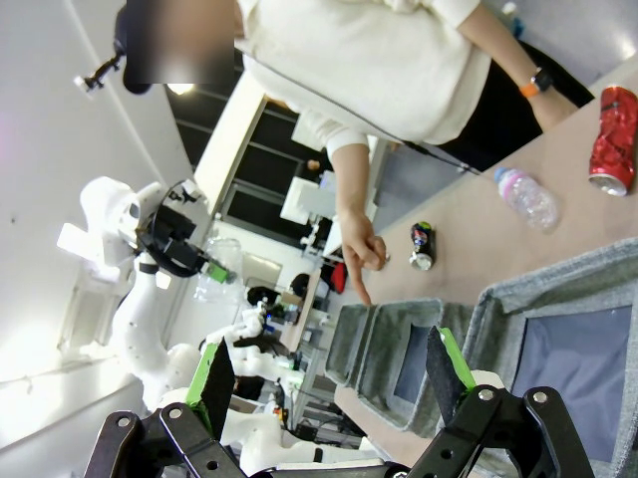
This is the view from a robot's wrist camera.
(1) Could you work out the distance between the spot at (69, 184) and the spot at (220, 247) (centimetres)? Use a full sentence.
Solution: The spot at (69, 184) and the spot at (220, 247) are 207.6 cm apart.
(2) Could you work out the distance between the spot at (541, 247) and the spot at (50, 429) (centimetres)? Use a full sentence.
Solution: The spot at (541, 247) and the spot at (50, 429) are 346.3 cm apart.
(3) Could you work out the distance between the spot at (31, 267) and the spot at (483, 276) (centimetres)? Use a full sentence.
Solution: The spot at (31, 267) and the spot at (483, 276) are 241.2 cm apart.
